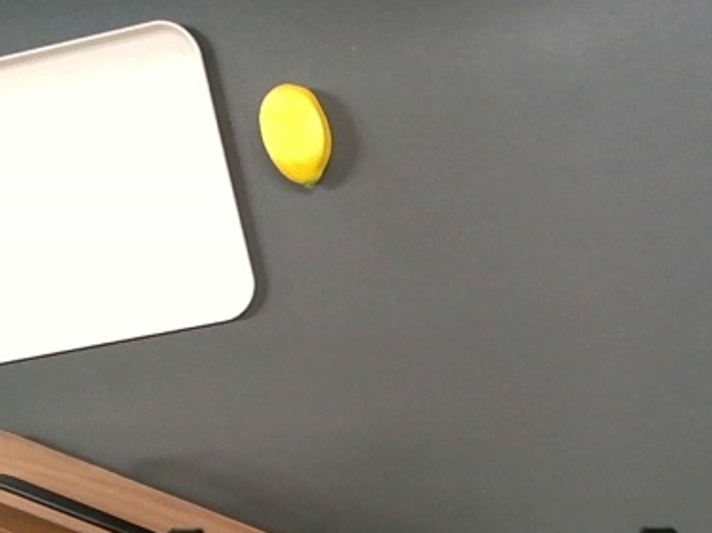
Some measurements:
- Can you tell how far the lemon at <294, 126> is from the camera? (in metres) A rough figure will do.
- I'd say 0.61 metres.
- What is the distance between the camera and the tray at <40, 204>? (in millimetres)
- 674 millimetres.
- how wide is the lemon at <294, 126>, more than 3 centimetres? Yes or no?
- Yes.
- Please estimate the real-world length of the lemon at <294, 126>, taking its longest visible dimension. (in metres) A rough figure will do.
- About 0.09 metres, I think.
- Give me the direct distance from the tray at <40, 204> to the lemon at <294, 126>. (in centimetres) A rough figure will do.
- 26 centimetres or so.
